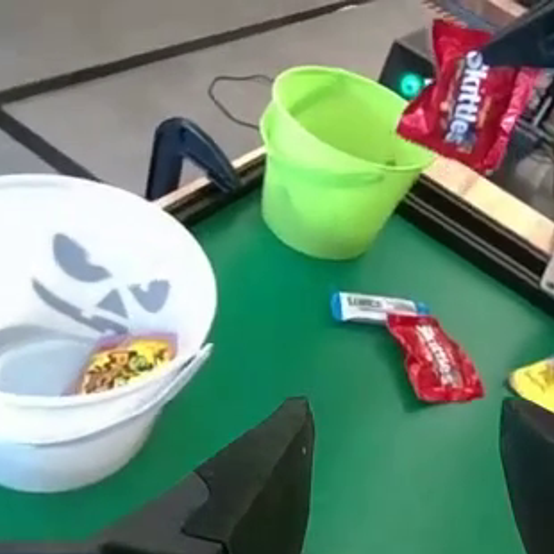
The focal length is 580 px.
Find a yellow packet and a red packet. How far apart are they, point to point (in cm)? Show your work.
Yellow packet: at (542, 381), depth ~ 51.7 cm
Red packet: at (438, 365), depth ~ 47.6 cm
Offset across the image ~ 10.0 cm
Depth offset = 51.7 - 47.6 = 4.1 cm
Distance = sqrt(offset across the image**2 + depth offset**2) = sqrt(10.0**2 + 4.1**2) = 10.8 cm
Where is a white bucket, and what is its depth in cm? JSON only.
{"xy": [29, 251], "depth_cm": 33.0}
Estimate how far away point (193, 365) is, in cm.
27.5
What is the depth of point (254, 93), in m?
2.44
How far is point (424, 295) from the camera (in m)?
0.55
